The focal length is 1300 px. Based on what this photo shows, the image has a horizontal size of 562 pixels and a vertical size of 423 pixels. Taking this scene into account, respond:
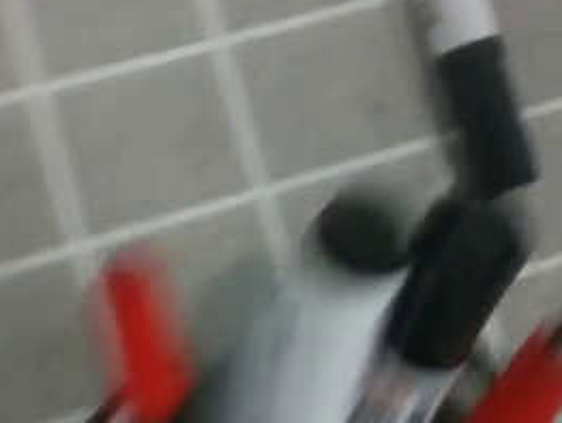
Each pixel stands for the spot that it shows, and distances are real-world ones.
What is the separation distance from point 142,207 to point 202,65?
0.039 metres

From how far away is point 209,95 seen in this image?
32.8 cm

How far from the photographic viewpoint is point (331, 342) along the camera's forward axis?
0.638ft

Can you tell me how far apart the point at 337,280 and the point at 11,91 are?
15.2cm

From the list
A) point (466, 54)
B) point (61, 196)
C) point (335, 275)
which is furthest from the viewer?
point (466, 54)

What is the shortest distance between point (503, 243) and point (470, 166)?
0.505 feet

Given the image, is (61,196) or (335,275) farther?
(61,196)

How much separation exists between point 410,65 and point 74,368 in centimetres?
11.7

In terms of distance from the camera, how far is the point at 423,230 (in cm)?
19.0

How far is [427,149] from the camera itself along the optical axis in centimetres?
33.9

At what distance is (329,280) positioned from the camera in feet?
0.616

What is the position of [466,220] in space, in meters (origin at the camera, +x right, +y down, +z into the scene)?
(0.026, 0.001, 0.188)

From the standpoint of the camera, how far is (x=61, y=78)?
12.56 inches

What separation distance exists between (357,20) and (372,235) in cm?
16.1

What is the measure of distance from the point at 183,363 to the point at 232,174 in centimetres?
4.9

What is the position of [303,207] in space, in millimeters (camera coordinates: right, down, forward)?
(6, -1, 329)

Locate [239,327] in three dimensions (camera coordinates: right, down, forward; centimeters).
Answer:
(-1.0, 2.9, 31.9)

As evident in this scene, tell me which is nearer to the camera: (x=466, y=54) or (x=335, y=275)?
(x=335, y=275)

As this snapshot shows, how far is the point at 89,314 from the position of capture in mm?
310

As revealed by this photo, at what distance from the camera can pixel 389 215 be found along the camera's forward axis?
0.190 m

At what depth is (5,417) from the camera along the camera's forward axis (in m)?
0.301

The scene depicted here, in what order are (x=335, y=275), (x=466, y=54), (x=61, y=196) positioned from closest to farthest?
(x=335, y=275), (x=61, y=196), (x=466, y=54)
